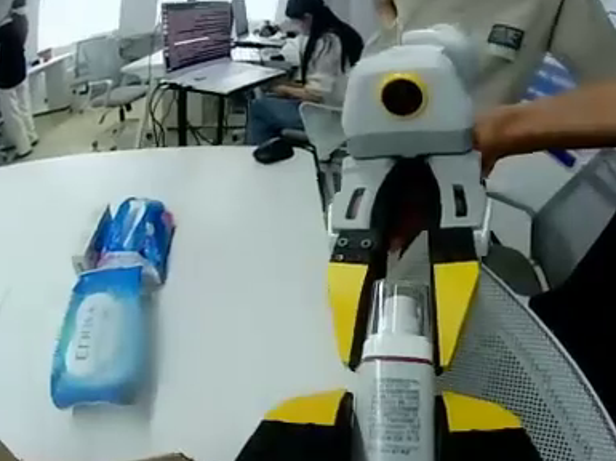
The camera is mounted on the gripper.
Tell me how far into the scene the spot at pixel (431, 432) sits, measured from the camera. Estimated at 84 millimeters.
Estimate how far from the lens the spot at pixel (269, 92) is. 1773 millimeters from the camera.
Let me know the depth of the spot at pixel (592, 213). Around 715 millimeters.
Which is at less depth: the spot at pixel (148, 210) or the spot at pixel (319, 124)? the spot at pixel (148, 210)
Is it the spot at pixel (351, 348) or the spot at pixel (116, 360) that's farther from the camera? My answer is the spot at pixel (116, 360).
